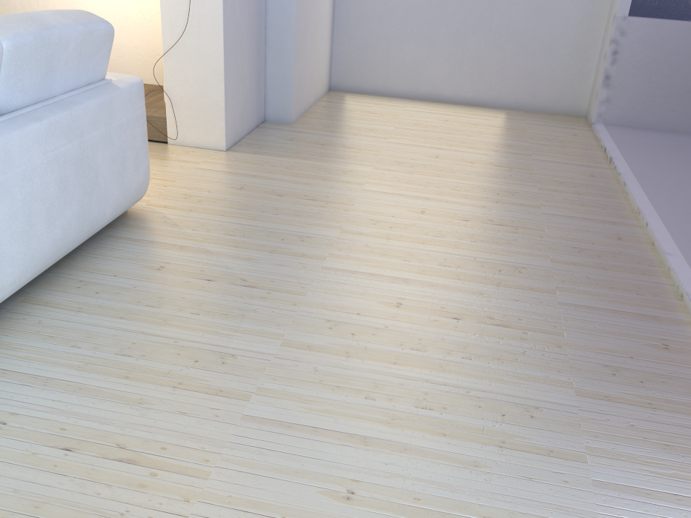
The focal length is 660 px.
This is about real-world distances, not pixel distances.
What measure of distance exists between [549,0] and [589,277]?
9.80 ft

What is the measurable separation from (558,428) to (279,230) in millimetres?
1475

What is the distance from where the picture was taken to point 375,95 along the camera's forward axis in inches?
208

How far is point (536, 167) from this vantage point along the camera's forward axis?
12.6 feet

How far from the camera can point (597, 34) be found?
4822mm

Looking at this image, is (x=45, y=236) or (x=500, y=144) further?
(x=500, y=144)

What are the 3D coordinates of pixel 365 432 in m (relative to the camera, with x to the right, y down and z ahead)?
(0.05, 0.45, 1.72)

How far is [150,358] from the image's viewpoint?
1955mm

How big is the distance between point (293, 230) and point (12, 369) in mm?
1282

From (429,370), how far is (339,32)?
3855mm

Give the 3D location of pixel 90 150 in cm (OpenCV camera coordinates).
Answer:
(-92, -39, 237)

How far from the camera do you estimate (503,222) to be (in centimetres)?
306

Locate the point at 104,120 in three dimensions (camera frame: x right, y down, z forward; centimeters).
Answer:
(-89, -51, 244)

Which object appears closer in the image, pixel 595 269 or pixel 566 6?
pixel 595 269

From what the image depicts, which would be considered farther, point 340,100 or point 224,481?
point 340,100

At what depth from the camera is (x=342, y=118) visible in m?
4.56

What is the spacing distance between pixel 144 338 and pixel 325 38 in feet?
11.5

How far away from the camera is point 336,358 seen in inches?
79.2

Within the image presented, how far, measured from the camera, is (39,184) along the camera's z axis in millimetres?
2119

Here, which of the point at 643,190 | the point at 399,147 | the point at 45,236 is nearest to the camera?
the point at 45,236

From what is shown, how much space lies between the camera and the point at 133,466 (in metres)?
1.57

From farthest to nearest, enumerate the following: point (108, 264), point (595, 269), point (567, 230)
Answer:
point (567, 230) → point (595, 269) → point (108, 264)

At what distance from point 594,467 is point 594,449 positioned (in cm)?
7
